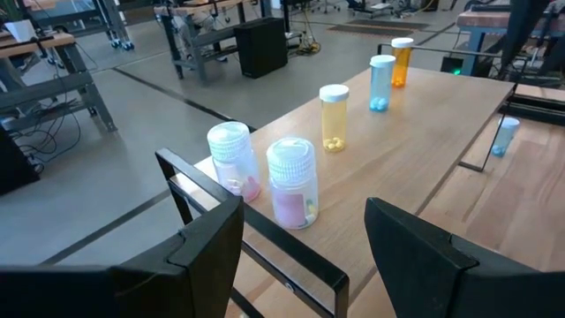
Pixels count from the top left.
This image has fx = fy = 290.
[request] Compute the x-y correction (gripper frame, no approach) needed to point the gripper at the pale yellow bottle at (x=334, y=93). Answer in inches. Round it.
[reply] Aligning the claw with the pale yellow bottle at (x=334, y=93) in the gripper's frame takes 1 inch to the right and 1 inch up.
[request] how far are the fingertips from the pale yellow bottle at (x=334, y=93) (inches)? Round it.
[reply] Right now, the pale yellow bottle at (x=334, y=93) is 7 inches from the gripper tips.
